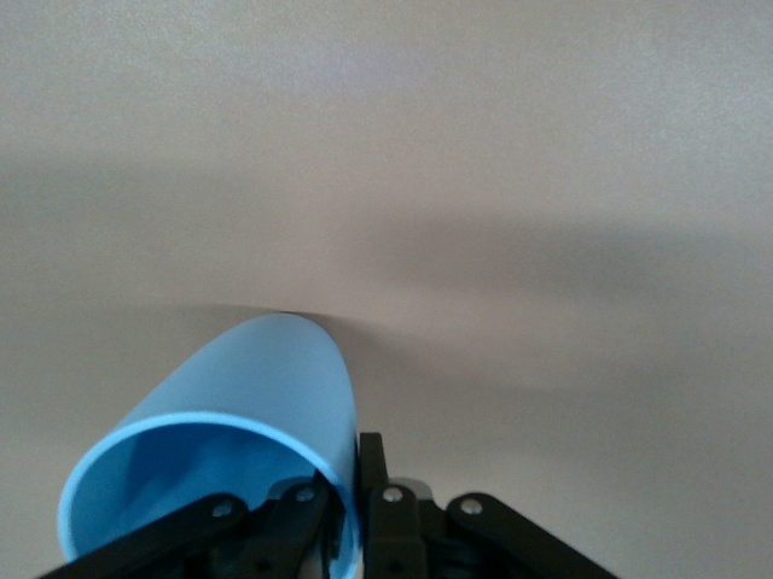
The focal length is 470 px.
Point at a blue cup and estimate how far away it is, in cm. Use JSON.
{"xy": [254, 415], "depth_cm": 12.9}
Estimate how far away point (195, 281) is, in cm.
20.9
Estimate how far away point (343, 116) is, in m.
0.186
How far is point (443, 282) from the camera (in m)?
0.208
